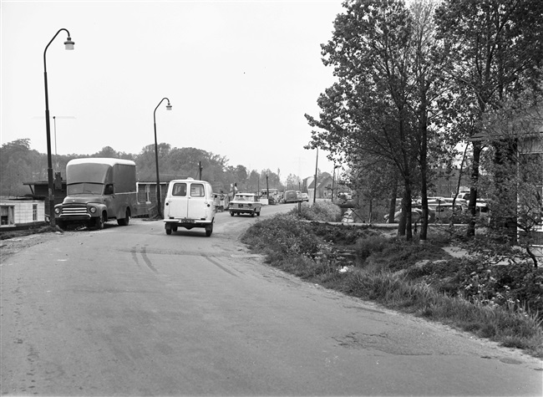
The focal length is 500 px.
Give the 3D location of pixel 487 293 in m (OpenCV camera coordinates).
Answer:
(4.10, 1.81, 9.55)

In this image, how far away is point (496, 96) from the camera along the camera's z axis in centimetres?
1625

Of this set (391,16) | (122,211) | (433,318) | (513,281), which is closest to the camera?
(433,318)

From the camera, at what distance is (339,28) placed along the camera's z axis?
1744 centimetres

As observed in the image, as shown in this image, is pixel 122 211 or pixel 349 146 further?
pixel 122 211

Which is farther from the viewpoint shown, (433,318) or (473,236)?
(473,236)

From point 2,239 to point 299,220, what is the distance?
739 inches

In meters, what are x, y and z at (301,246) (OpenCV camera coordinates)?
(1.11, 1.73, 18.27)

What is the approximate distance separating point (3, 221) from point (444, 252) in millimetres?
21494

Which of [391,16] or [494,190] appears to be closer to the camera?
[494,190]

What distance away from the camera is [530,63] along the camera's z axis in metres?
15.8

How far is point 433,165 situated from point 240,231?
409 inches

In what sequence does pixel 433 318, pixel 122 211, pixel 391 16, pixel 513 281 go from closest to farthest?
pixel 433 318 < pixel 513 281 < pixel 391 16 < pixel 122 211

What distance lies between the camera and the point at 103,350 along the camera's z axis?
5578 millimetres

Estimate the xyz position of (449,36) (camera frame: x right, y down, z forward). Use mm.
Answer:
(5908, -5369, 16656)

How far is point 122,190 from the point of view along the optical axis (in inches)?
1028

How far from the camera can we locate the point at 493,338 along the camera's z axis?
278 inches

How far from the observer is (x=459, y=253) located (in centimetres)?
1586

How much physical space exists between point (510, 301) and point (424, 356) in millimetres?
3149

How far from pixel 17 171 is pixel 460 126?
2086 inches

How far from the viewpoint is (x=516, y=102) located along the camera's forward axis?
10.7 meters

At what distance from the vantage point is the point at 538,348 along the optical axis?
652 cm

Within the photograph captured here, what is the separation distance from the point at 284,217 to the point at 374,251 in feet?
41.2
